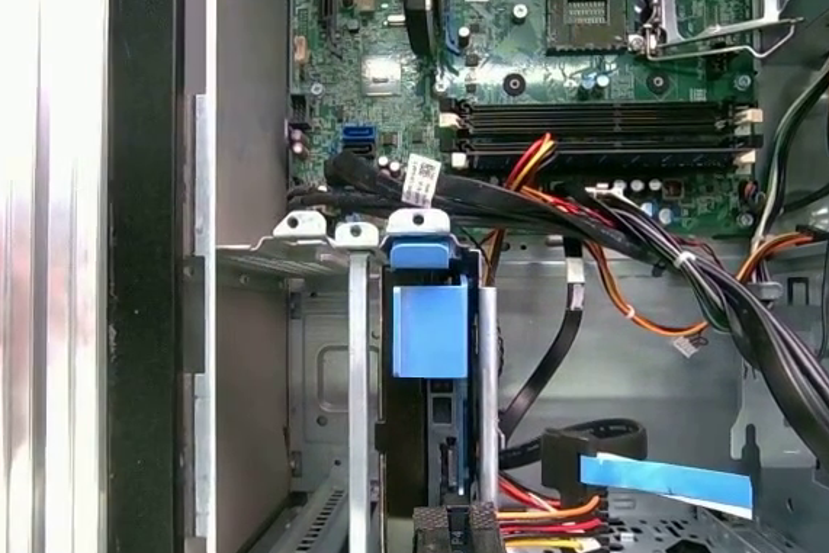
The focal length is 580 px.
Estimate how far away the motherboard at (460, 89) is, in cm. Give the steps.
Actual size ~ 24.4 cm
Endpoints: (291, 88), (754, 92)
Size in the image = sqrt((754 - 291)**2 + (92 - 88)**2) = 463 px
Depth = focal length * actual size / size in the image = 580 * 24.4 / 463 = 30.6 cm
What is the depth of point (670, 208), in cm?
29.8
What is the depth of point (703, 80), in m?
0.299
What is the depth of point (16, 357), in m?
0.334
